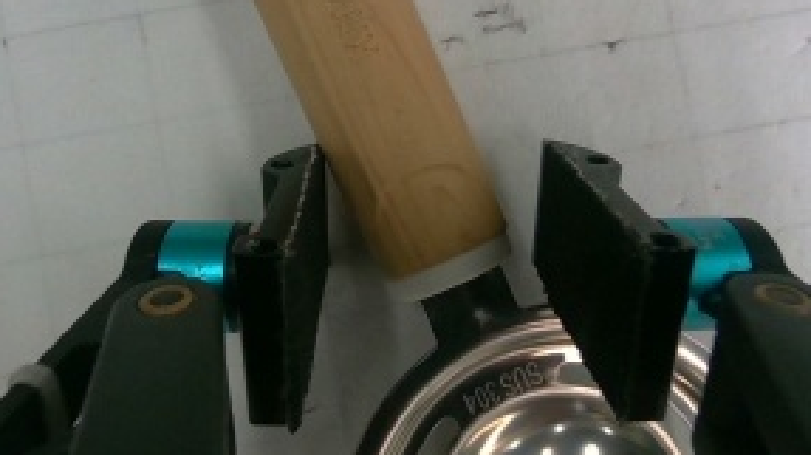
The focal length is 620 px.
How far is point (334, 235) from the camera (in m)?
0.11
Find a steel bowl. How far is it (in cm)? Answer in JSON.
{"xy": [541, 453], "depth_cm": 10.3}
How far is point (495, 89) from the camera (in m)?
0.11
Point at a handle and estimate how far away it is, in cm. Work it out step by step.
Position in the image: (337, 1)
Edges: (288, 72), (417, 15)
Size in pixels = sqrt((417 - 288)^2 + (72 - 15)^2) = 141 px
True size: about 2.2 cm
Depth = focal length * true size / size in pixels = 620 * 2.2 / 141 = 9.7 cm
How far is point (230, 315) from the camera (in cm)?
7.1
